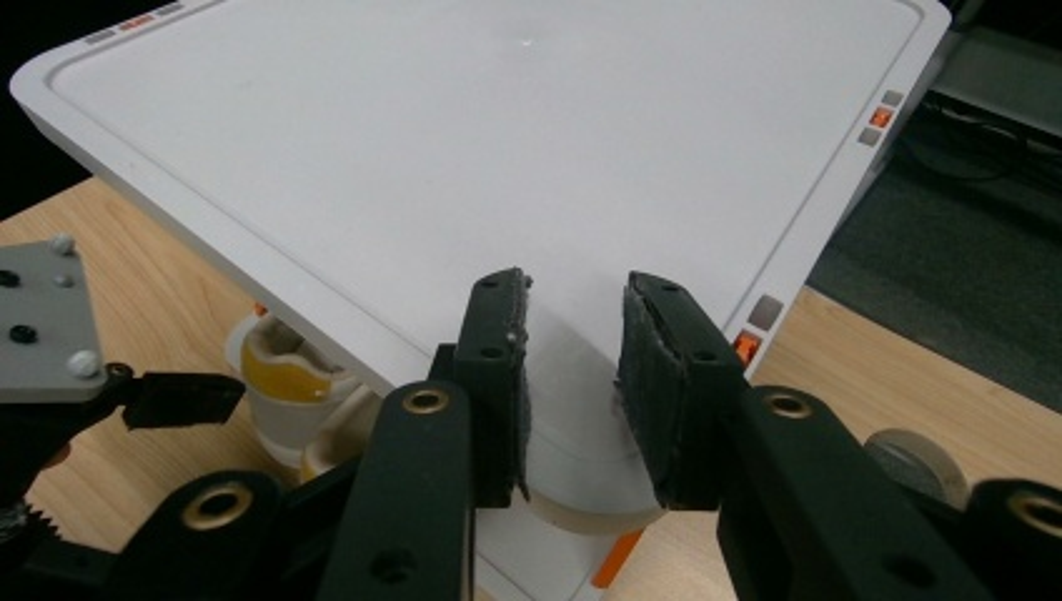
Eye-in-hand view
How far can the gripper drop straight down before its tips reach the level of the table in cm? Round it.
I'd estimate 17 centimetres.
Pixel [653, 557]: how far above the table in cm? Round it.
It's 0 centimetres up.
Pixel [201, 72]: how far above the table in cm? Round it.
Its height is 17 centimetres.
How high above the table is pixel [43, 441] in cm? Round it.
It's 11 centimetres up.
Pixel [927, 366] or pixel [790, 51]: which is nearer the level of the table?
It's pixel [927, 366].
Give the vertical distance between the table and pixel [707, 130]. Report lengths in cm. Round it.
Its height is 17 centimetres.
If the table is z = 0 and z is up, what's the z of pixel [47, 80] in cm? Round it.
It's 17 centimetres up.
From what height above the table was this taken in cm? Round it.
It's 27 centimetres up.
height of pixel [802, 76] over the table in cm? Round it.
Its height is 17 centimetres.
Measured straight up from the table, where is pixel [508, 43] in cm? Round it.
Its height is 18 centimetres.
